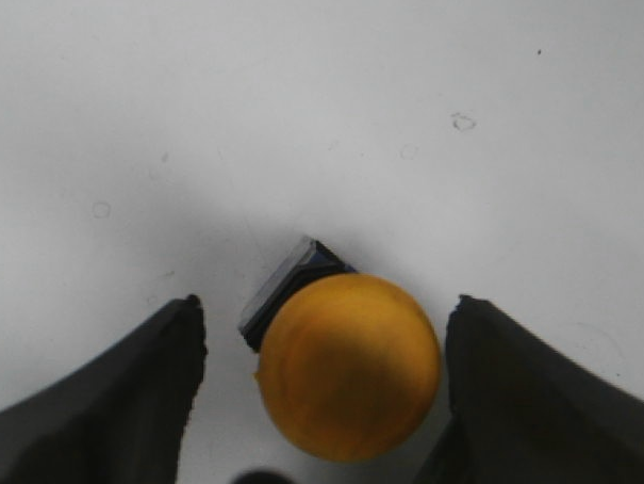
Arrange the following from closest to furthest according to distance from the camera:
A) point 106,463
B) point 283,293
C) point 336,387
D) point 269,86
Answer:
point 106,463, point 336,387, point 283,293, point 269,86

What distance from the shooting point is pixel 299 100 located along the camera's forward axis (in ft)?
0.585

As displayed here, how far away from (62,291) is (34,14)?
0.287 ft

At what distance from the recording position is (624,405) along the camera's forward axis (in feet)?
0.249

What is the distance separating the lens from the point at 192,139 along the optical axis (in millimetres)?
173

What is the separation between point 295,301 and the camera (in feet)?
0.360

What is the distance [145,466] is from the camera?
9.2 cm

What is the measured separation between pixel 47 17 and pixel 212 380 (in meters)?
0.128

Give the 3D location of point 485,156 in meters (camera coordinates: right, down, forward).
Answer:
(0.061, -0.032, 0.192)

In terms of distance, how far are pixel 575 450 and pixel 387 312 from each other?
0.141 ft

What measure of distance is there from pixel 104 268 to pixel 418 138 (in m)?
0.116

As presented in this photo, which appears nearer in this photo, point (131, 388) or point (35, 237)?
point (131, 388)

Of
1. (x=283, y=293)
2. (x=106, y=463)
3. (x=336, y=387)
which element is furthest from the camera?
(x=283, y=293)

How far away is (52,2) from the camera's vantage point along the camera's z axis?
16.3 cm

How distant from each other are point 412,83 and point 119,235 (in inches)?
4.46

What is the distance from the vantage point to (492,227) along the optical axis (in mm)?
194

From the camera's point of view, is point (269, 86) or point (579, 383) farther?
point (269, 86)

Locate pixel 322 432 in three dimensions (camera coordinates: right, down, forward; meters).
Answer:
(0.000, 0.038, 0.107)

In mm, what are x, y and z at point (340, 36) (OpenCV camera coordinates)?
(6, -72, 180)

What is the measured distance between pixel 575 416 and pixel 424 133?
0.129 metres

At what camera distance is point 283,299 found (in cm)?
14.7

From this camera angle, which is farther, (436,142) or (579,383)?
(436,142)

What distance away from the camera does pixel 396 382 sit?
4.31 inches
